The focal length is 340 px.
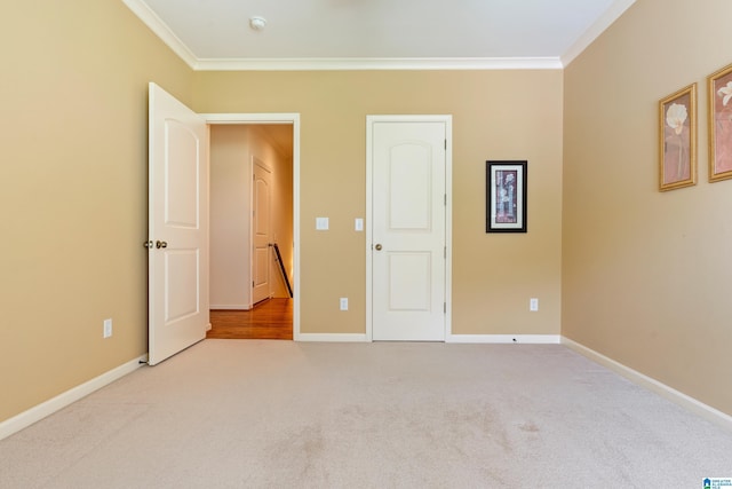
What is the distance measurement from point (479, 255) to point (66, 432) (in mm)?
3119

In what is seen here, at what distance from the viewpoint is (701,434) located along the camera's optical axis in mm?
1679

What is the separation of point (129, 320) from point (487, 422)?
8.08ft

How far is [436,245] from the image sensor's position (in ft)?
10.8

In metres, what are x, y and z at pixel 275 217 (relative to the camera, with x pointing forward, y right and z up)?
(6.27, -1.65, 0.50)

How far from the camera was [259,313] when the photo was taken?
15.4ft

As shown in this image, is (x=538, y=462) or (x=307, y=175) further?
(x=307, y=175)

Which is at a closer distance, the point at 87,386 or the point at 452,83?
the point at 87,386

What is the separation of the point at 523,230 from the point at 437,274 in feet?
2.98

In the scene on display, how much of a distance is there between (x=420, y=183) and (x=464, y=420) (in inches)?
83.6

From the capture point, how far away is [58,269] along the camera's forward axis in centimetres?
192

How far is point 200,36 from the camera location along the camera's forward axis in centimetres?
288

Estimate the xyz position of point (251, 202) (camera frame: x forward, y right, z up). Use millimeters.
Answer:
(4977, -1659, 611)

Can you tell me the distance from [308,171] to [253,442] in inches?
92.5

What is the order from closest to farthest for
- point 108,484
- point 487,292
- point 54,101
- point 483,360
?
1. point 108,484
2. point 54,101
3. point 483,360
4. point 487,292

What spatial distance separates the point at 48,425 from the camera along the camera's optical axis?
5.71 ft

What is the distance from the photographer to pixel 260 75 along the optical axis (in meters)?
3.30

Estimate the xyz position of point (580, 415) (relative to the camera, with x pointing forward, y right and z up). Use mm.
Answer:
(1872, 1164, -925)

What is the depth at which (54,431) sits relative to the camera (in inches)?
66.5

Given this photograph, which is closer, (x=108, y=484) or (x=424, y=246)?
(x=108, y=484)

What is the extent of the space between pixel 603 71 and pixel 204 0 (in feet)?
9.90

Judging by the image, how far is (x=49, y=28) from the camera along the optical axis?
73.6 inches

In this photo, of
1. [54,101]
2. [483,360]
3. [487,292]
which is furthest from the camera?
[487,292]
